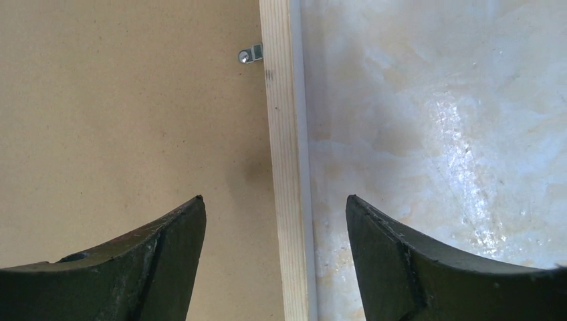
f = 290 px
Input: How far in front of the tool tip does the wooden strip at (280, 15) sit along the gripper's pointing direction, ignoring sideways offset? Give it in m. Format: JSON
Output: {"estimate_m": 0.075}
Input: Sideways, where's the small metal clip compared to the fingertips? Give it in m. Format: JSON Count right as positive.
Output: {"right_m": -0.014}
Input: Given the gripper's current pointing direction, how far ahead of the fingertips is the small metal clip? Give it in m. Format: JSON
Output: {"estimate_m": 0.071}
